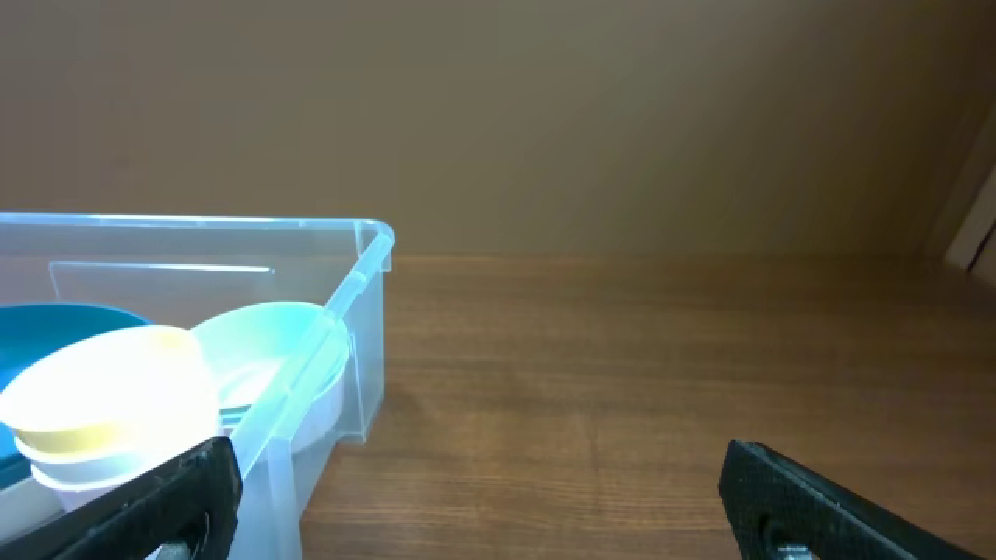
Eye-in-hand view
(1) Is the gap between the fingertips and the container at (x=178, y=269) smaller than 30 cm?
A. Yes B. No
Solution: B
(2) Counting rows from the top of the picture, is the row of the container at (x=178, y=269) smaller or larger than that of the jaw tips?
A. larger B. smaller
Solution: B
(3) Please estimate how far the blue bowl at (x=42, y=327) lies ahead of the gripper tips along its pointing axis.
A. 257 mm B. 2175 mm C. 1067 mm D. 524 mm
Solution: A
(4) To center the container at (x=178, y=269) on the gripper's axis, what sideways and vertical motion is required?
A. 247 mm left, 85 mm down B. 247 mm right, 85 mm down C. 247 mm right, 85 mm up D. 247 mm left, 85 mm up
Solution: A
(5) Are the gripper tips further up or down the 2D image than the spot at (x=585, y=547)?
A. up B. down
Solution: A
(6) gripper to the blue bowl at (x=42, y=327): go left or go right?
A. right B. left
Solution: B
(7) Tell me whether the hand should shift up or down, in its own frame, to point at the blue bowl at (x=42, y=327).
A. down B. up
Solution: A
